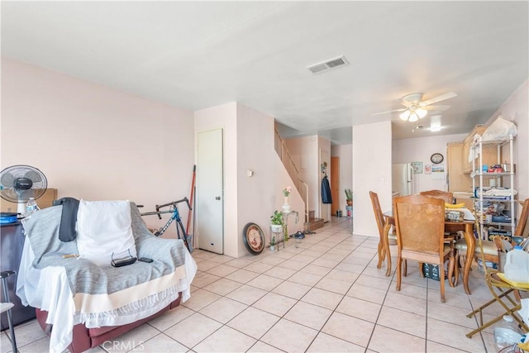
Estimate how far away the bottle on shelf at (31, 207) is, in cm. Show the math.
Opposite edges: (24, 214), (38, 206)
Real size ≈ 15.8 cm
Size in the image = sqrt((38 - 24)^2 + (214 - 206)^2) = 16 px
Focal length ≈ 240 px
Distance = focal length * real size / size in the image = 240 * 15.8 / 16 = 237.0 cm
